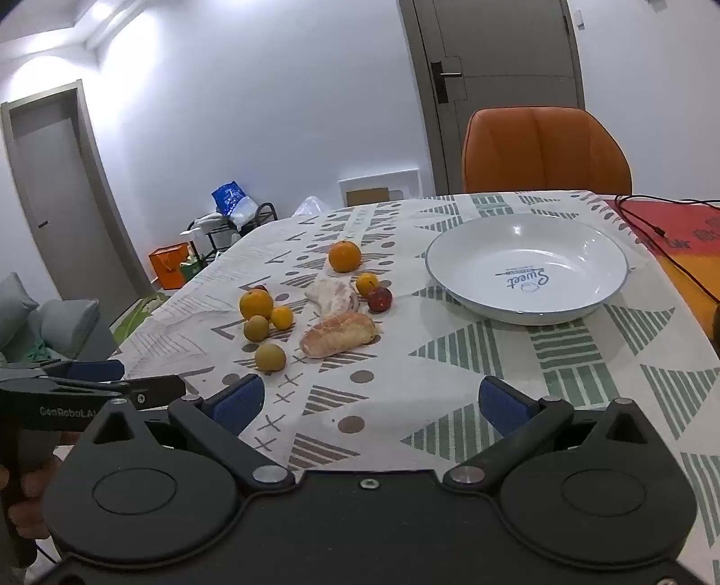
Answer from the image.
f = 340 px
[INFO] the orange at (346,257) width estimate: 4.2 cm
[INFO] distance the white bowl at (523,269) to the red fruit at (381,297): 15.9 cm
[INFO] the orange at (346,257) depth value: 41.4 cm
